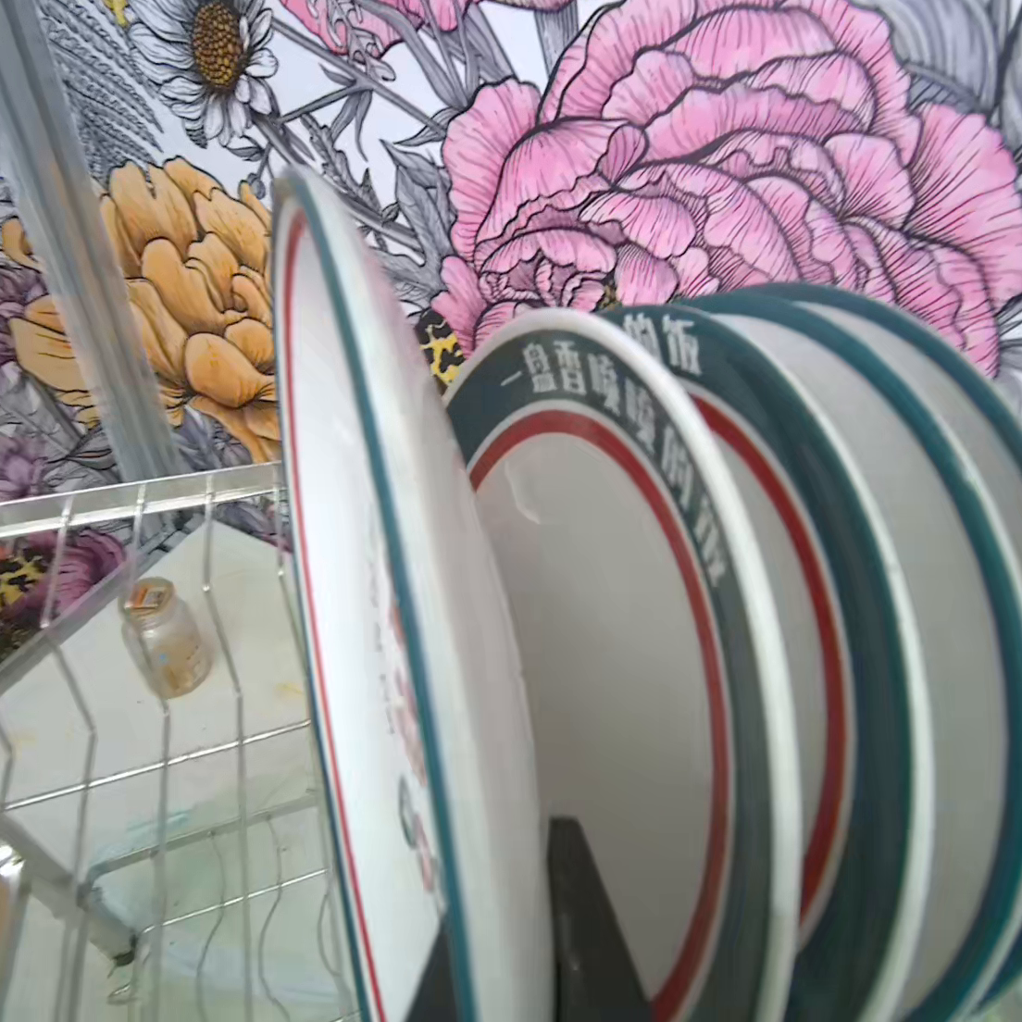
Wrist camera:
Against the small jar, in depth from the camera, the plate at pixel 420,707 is closer.
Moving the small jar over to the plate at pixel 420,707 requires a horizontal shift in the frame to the right.
